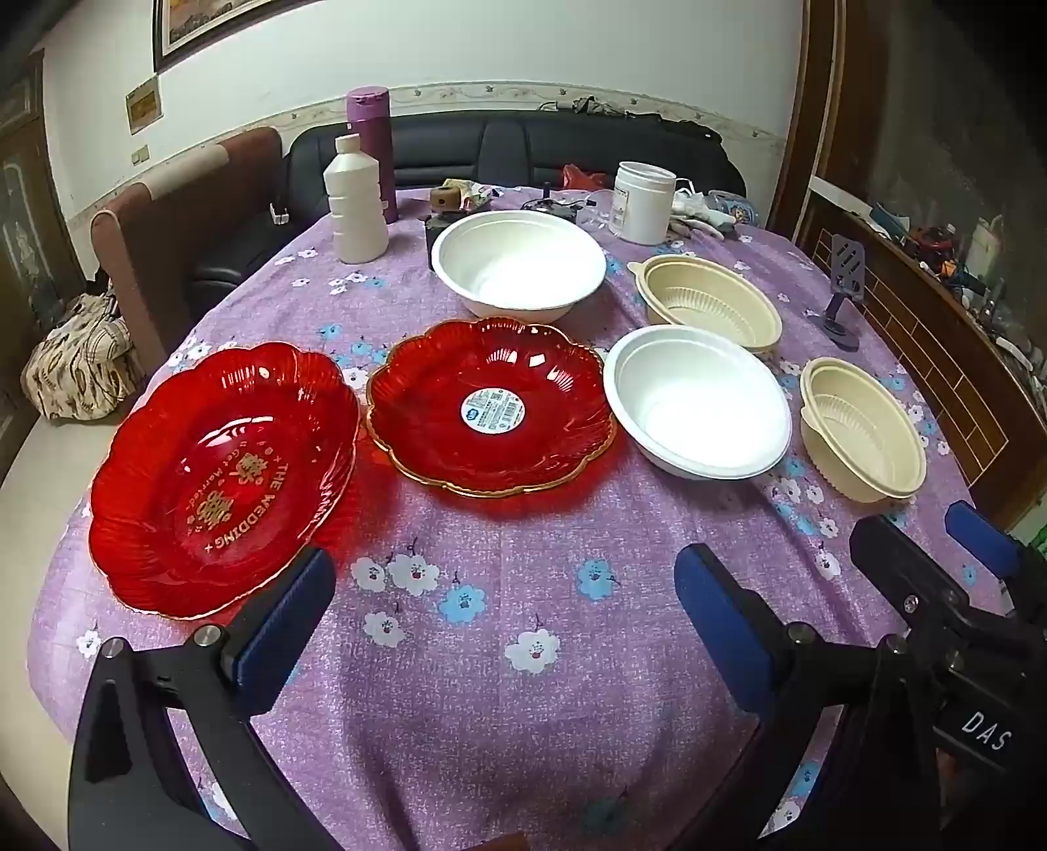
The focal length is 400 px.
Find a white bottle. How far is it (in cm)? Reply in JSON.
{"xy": [351, 179], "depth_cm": 37.2}
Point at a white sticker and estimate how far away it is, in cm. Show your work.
Pixel: (492, 409)
Edges: (461, 410), (524, 410)
Size in the image = 524 - 461 = 63 px
True size ≈ 4.5 cm
Distance = focal length * true size / size in the image = 400 * 4.5 / 63 = 28.6 cm
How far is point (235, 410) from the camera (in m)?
0.253
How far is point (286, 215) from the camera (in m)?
1.296
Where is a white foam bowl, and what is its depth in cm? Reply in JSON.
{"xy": [521, 264], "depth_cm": 38.9}
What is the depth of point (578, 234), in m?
0.357
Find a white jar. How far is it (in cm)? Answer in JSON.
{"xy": [641, 205], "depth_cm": 46.2}
